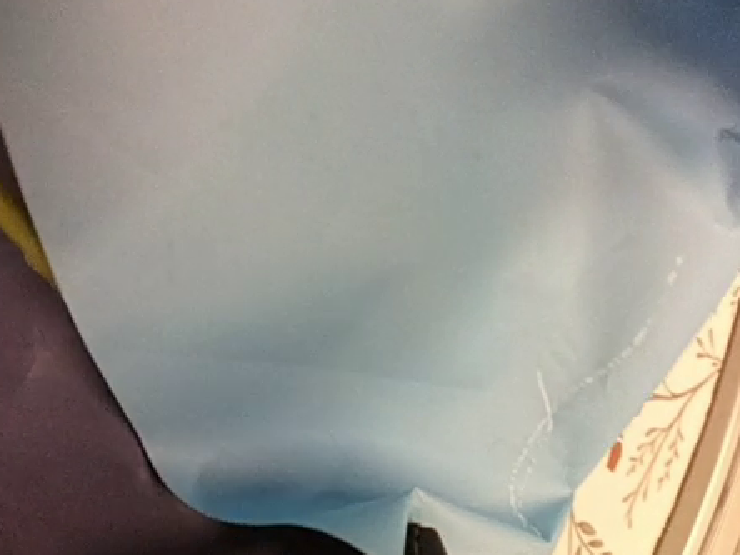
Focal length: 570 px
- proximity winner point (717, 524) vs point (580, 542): Point (580, 542)
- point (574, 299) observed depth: 11.8 centimeters
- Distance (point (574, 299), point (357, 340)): 5.0 centimeters
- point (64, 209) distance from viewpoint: 7.7 centimeters
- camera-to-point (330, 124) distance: 9.0 centimeters
